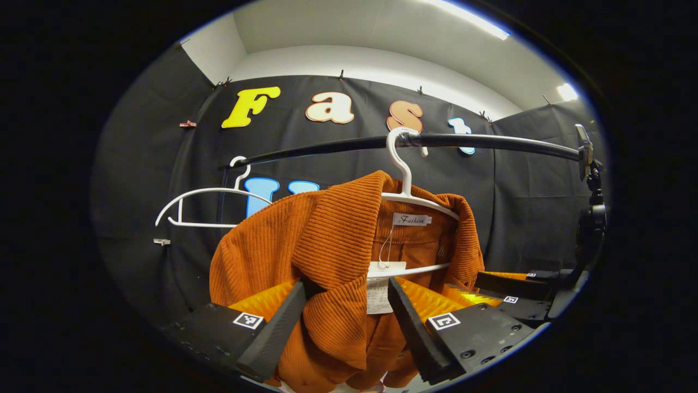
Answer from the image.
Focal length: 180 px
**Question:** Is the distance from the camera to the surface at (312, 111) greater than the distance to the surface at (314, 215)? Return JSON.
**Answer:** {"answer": true}

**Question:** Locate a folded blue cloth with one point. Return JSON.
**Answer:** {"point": null}

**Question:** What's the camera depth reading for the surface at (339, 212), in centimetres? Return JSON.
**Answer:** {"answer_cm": 14.3}

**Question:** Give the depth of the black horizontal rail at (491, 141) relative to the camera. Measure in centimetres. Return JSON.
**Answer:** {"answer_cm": 13.8}

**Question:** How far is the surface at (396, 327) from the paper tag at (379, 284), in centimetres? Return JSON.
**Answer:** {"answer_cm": 10.7}

